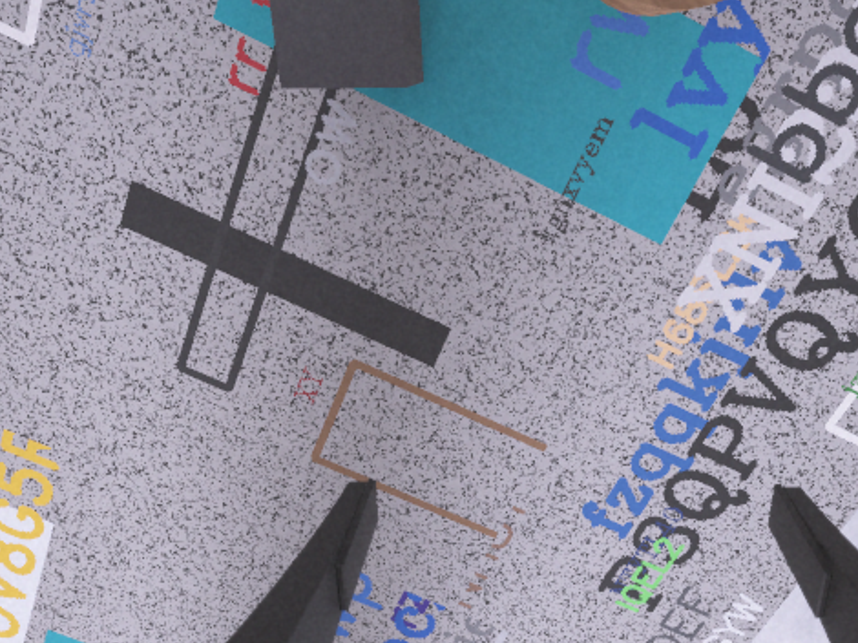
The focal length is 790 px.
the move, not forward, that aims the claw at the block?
left: 2.0 inches and up: 3.5 inches
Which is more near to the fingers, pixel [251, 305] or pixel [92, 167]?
pixel [251, 305]
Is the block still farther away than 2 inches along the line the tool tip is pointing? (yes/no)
yes
